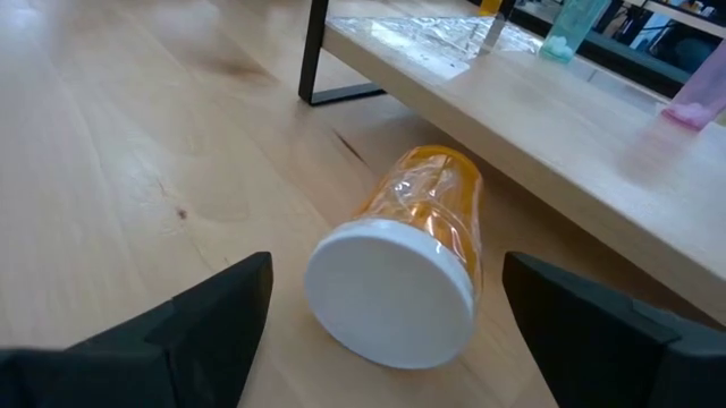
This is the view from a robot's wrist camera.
sideways + vertical offset from gripper axis to the pink bottle at (697, 105) Answer: Approximately 17.9 cm to the right and 3.5 cm up.
How far forward along the gripper's pointing direction does the pink bottle at (697, 105) sit relative to the gripper's fingertips? Answer: That'd be 12.1 cm.
What distance is the orange cylindrical medicine bottle at (394, 272) from the camera at? Answer: 8.7 cm.
how far sideways is the orange cylindrical medicine bottle at (394, 272) from the tool tip Answer: Should be 0.3 cm to the left.
